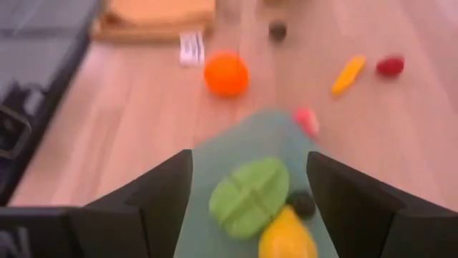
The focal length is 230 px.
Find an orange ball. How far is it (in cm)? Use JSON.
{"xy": [226, 71], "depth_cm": 26.2}
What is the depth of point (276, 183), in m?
0.18
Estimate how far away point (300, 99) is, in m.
0.27
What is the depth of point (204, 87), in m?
0.29
